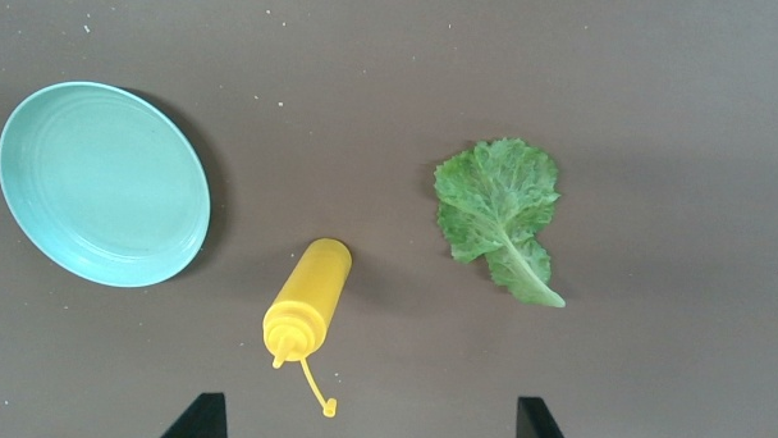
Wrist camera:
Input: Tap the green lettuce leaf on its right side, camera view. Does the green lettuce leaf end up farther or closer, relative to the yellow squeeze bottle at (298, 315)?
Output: closer
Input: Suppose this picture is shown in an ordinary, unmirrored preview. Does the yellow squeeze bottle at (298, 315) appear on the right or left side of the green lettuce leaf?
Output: left
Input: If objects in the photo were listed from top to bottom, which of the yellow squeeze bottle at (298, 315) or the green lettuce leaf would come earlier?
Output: the green lettuce leaf
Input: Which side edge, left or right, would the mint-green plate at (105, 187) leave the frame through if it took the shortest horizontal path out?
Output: left
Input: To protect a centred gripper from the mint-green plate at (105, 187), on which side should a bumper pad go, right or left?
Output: left
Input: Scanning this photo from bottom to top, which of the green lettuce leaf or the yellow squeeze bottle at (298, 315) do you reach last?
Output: the green lettuce leaf
